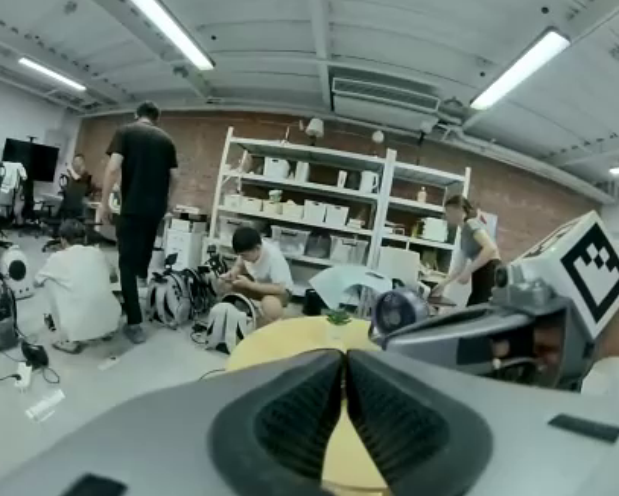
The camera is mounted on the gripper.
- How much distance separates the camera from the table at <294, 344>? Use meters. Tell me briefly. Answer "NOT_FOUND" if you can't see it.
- 0.59 m from the camera.
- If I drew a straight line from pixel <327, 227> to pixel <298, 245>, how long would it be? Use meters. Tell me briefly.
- Close to 0.38 m.
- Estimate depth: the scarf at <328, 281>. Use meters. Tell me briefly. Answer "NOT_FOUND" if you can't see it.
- NOT_FOUND
